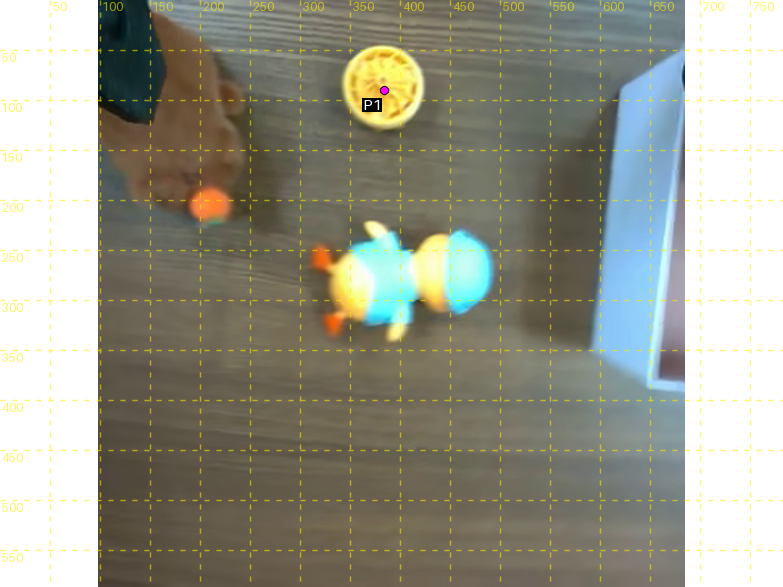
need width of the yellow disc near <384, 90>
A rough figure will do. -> My estimate is 5 centimetres.
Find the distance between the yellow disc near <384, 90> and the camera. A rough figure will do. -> That's 34 centimetres.
